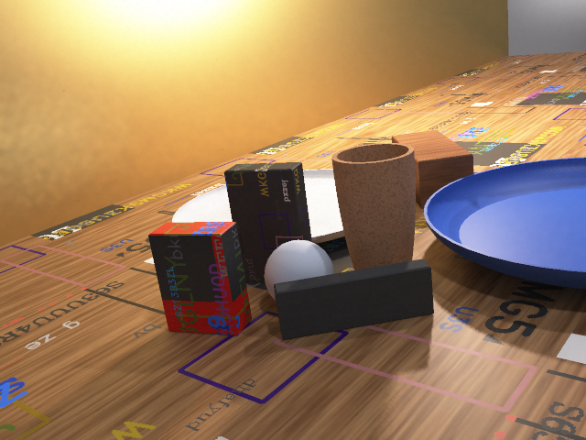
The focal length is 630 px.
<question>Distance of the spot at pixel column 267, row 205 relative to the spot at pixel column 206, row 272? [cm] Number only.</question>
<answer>6.8</answer>
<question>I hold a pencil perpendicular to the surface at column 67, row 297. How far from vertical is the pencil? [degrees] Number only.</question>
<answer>0</answer>
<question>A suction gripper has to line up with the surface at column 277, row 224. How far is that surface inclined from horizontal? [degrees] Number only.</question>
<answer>90</answer>
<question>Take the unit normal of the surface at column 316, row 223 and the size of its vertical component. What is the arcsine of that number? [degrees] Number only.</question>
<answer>90</answer>
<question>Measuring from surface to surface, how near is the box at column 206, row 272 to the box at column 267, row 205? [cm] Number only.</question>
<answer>4.6</answer>
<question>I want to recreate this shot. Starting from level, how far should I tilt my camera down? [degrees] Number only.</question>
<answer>19</answer>
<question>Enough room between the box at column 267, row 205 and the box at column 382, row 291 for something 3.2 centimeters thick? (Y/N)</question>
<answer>Y.</answer>
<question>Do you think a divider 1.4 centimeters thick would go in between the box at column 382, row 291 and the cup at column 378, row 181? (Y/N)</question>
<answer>Y.</answer>
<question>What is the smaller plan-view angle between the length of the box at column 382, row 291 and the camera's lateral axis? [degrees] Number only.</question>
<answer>7</answer>
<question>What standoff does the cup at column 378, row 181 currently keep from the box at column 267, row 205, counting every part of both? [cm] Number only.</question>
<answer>1.9</answer>
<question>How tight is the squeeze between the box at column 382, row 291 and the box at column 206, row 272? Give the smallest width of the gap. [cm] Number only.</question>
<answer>2.1</answer>
